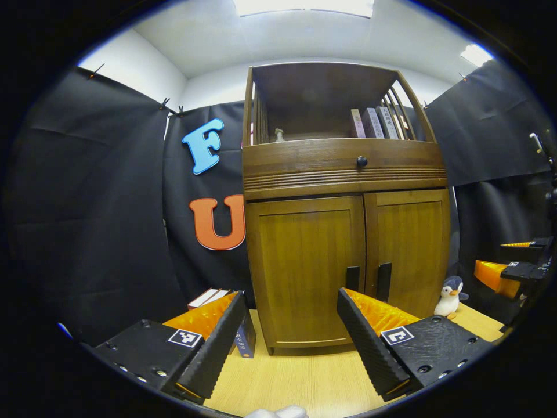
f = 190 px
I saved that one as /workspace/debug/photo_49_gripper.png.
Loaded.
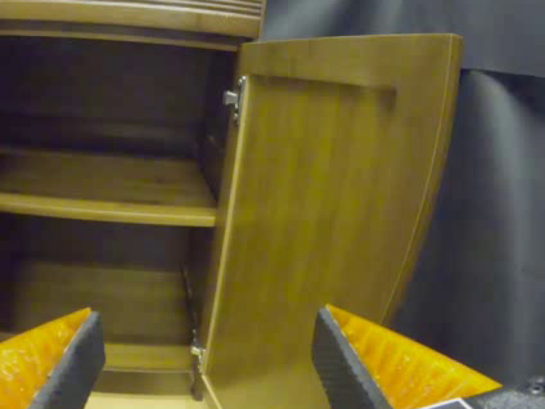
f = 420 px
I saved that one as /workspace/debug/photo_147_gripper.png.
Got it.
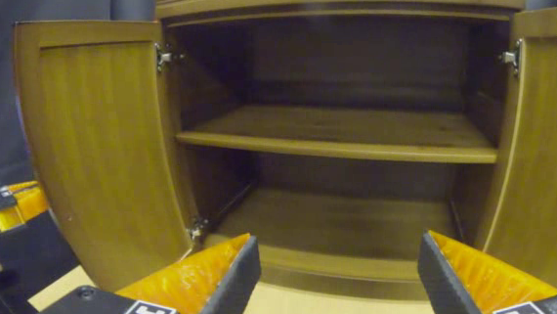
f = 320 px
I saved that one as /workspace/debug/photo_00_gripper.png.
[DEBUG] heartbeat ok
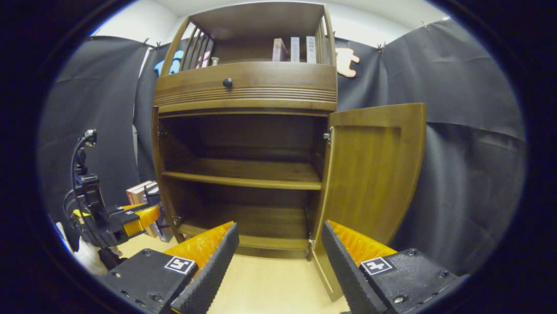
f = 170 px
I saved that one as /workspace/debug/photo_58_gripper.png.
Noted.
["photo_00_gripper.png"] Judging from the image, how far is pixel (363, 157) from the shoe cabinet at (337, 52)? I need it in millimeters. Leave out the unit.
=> 409
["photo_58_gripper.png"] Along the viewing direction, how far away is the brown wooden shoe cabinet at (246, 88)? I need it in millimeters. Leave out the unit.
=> 384
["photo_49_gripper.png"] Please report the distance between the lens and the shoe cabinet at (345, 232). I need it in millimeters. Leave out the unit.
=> 373
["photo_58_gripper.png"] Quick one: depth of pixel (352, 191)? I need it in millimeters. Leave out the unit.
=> 280
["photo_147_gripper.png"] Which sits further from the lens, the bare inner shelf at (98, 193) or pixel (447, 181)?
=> pixel (447, 181)
